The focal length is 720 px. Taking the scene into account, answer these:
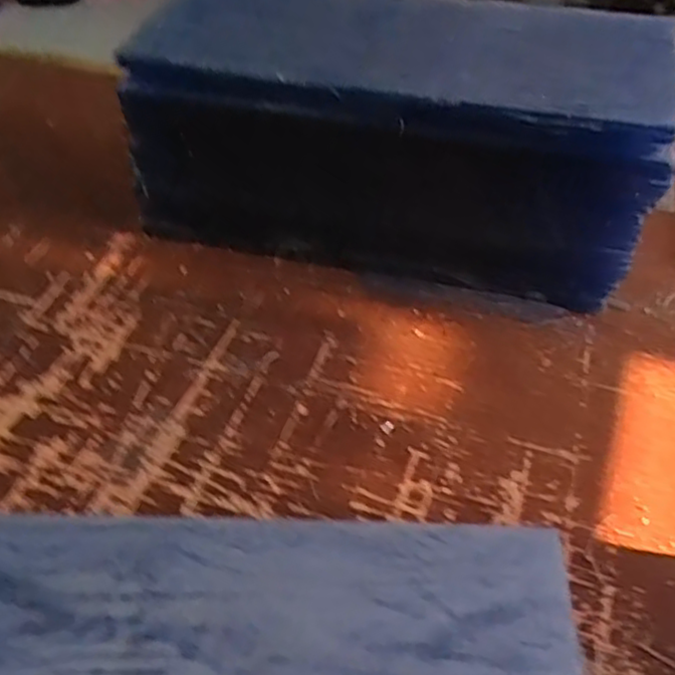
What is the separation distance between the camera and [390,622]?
0.370 m

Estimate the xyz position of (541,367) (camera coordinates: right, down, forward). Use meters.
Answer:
(0.144, 0.021, 0.505)

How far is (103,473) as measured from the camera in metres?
0.443

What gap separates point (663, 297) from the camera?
1.828ft

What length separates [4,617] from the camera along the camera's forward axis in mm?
368

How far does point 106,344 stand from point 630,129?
37.4 cm

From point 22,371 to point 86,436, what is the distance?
79mm

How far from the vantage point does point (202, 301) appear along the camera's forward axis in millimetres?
549

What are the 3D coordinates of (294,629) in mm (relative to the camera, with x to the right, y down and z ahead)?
(-22, 149, 367)

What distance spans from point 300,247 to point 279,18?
17.2 cm

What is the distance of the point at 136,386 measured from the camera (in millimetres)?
489

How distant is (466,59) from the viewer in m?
0.485

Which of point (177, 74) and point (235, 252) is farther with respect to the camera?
point (235, 252)

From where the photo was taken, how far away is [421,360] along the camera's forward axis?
0.508 m

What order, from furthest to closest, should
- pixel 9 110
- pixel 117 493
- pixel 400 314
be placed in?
pixel 9 110, pixel 400 314, pixel 117 493

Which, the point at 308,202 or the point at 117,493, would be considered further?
the point at 308,202

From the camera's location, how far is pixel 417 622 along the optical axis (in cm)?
37.0

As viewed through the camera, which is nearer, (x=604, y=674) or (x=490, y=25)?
(x=604, y=674)

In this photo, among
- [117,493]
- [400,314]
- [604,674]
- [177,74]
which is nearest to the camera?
[604,674]

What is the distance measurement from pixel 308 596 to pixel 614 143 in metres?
0.319

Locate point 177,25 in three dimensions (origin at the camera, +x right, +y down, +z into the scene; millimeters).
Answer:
(-117, -229, 534)

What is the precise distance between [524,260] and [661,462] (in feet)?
0.555

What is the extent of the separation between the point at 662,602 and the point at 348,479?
188 mm
